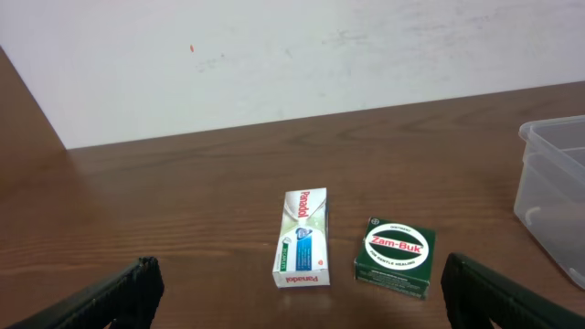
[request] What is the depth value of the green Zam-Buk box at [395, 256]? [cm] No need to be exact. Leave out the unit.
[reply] 26
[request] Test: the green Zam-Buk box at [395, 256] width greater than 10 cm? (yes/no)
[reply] No.
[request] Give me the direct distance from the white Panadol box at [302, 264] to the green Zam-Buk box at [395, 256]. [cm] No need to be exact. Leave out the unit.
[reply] 8
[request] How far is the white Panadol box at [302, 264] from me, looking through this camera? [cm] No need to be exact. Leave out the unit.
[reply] 27
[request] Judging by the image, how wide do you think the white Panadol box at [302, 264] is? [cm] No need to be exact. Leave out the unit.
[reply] 5
